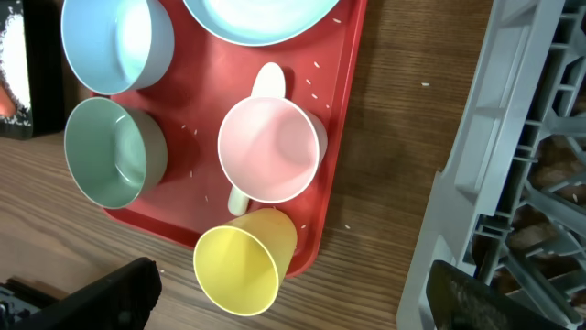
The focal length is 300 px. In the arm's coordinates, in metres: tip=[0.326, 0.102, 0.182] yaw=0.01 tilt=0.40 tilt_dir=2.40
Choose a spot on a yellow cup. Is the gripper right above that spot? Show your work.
Yellow cup: at (244, 248)
Going straight down, the gripper lands at: (353, 171)
Gap right in the picture ≈ -0.100 m
Gap up in the picture ≈ -0.080 m
Picture right, in the arm's axes = (cos(yaw), sin(yaw)) = (cos(0.01), sin(0.01)) = (1.000, 0.010)
Picture up, in the arm's axes = (-sin(yaw), cos(yaw)) = (-0.010, 1.000)
Move = gap right × picture right + gap up × picture up = -0.100 × (1.000, 0.010) + (-0.080) × (-0.010, 1.000) = (-0.099, -0.081) m
Target = tip + move = (0.326, 0.102) + (-0.099, -0.081) = (0.227, 0.021) m
Length of the move = √((-0.099)² + (-0.081)²) = 0.128 m
Lined up (within 0.02 m)? 0.128 ≥ 0.02, so no
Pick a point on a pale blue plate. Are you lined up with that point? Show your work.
Pale blue plate: at (255, 23)
Going straight down, the gripper lands at: (353, 171)
Gap right in the picture ≈ -0.094 m
Gap up in the picture ≈ 0.136 m
Picture right, in the arm's axes = (cos(yaw), sin(yaw)) = (cos(0.01), sin(0.01)) = (1.000, 0.010)
Picture up, in the arm's axes = (-sin(yaw), cos(yaw)) = (-0.010, 1.000)
Move = gap right × picture right + gap up × picture up = -0.094 × (1.000, 0.010) + 0.136 × (-0.010, 1.000) = (-0.095, 0.135) m
Target = tip + move = (0.326, 0.102) + (-0.095, 0.135) = (0.231, 0.237) m
Length of the move = √((-0.095)² + 0.135²) = 0.165 m
Lined up (within 0.02 m)? 0.165 ≥ 0.02, so no
